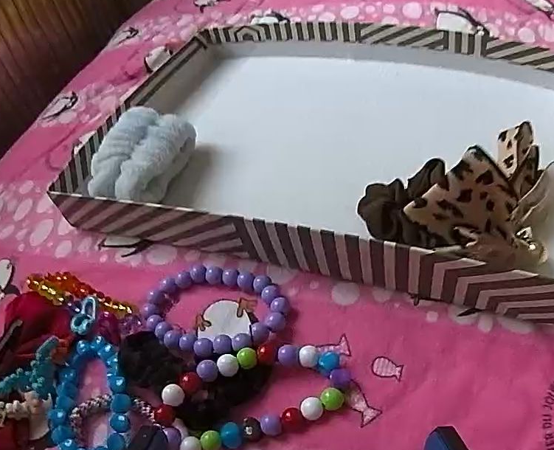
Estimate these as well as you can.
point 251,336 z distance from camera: 7.8 inches
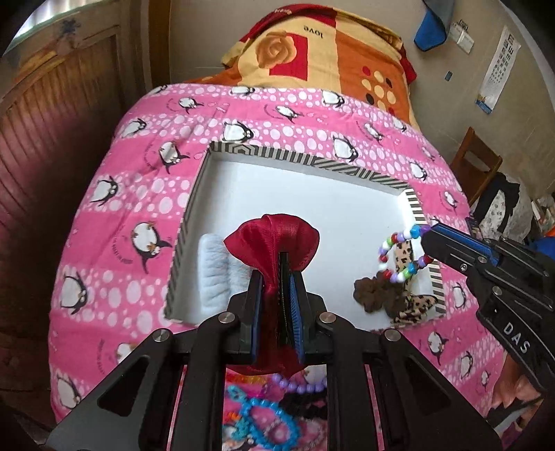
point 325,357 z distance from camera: 2.6 inches
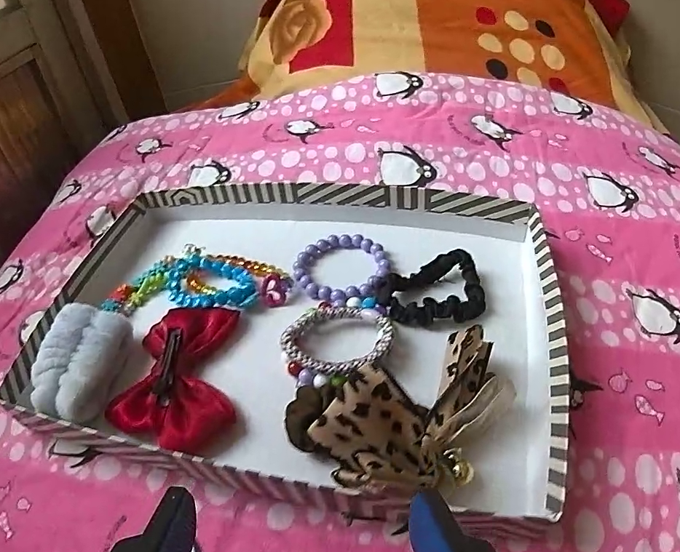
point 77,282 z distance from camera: 11.9 inches
